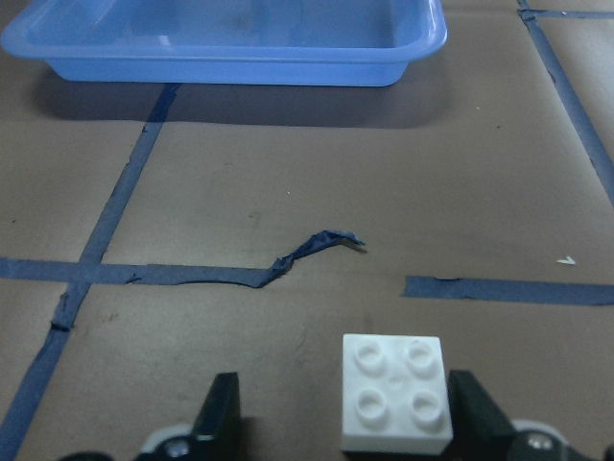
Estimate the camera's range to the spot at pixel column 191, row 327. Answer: 174 millimetres
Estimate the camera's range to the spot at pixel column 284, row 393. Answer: 157 millimetres
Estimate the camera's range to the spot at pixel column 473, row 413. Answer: 125 millimetres
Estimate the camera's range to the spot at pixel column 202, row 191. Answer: 221 millimetres
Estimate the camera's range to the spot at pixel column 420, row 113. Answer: 255 millimetres
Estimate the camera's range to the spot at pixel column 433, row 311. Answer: 176 millimetres
